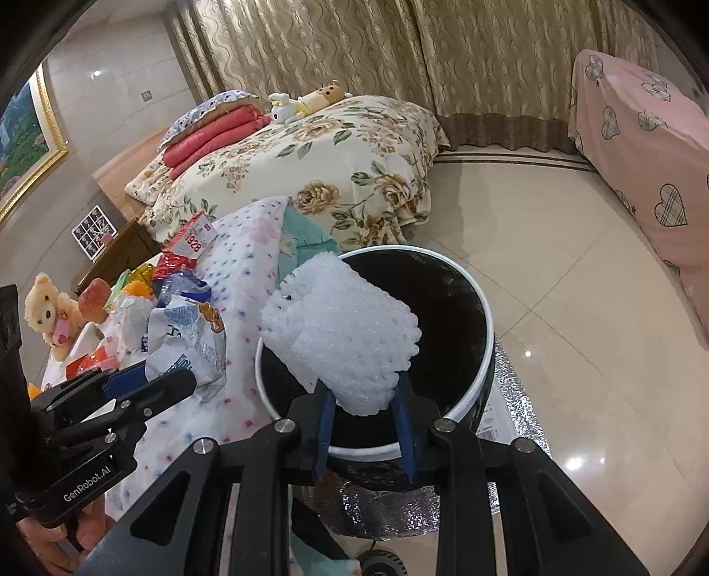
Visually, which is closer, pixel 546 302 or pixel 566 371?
pixel 566 371

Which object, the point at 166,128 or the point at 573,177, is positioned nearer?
the point at 573,177

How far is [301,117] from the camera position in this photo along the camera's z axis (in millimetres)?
1022

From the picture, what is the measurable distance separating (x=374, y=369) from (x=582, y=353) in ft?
2.49

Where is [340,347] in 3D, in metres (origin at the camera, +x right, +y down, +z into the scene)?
(-0.007, 0.016, 0.098)

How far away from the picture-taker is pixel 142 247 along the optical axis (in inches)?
45.33

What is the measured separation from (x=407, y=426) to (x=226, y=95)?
155.9cm

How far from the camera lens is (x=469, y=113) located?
1.36 m

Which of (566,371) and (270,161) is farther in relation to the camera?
(270,161)

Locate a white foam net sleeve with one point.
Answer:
(341, 337)

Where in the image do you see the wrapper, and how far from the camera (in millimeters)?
[186,341], 154 millimeters

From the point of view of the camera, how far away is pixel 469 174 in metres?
1.28

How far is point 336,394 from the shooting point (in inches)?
3.88

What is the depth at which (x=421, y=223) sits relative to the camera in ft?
3.02

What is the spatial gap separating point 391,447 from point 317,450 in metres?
0.10

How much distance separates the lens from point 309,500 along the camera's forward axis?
352 millimetres

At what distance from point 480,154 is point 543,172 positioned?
44.0cm

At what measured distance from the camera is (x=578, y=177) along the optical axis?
1.06 m

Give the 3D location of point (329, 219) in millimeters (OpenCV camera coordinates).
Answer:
(-101, -276, 851)
